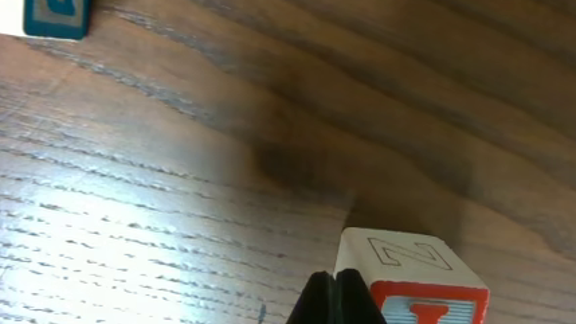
Find the distance between the point at 493,203 and the camera.
=> Approximately 12.6 centimeters.
Find the distance between the point at 97,305 and the camera.
=> Approximately 12.4 centimeters.
Find the distance between the point at 277,183 and the camera.
=> Approximately 12.0 centimeters.
Find the distance between the point at 231,41 and the camera.
=> Approximately 11.0 centimeters.
Find the distance between the point at 15,77 and the camera.
=> Approximately 10.9 centimeters.
Find the distance between the point at 481,166 and the camera.
=> Approximately 12.3 centimeters.
Tell me how far into the scene the point at 198,280 sits, measured from the camera.
=> It's roughly 12.4 centimeters from the lens.
distance the point at 277,183 and the point at 231,41
=> Around 3.9 centimeters.
